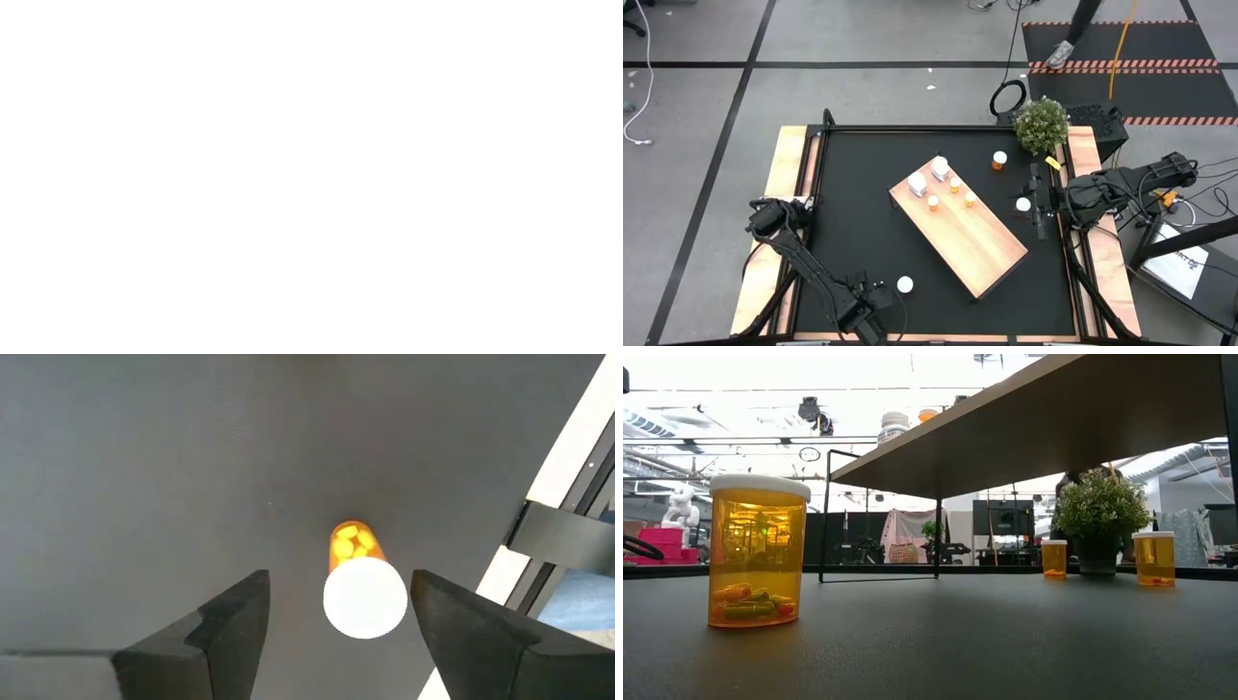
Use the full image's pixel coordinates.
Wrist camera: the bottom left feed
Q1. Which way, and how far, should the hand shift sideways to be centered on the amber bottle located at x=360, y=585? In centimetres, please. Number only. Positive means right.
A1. +0.5

